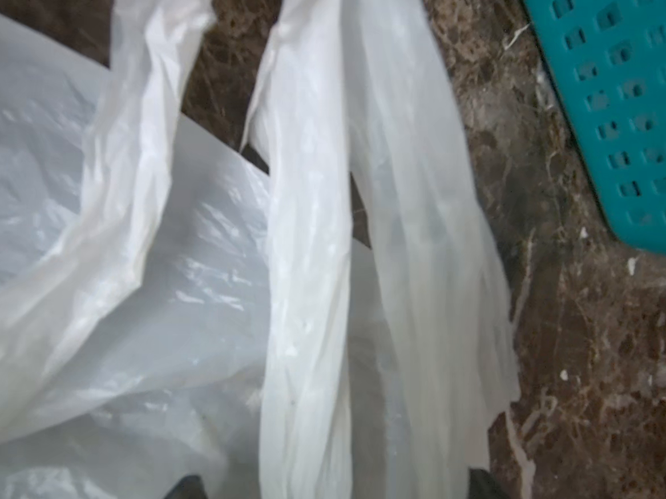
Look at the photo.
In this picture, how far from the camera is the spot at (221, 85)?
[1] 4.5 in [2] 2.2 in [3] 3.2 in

1

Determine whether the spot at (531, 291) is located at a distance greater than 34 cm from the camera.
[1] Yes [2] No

2

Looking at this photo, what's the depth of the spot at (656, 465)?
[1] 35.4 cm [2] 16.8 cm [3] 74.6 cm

2

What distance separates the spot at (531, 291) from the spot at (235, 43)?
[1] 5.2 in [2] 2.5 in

1

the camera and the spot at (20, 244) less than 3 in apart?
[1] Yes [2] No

2

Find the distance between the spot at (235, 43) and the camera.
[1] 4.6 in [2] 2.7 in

1

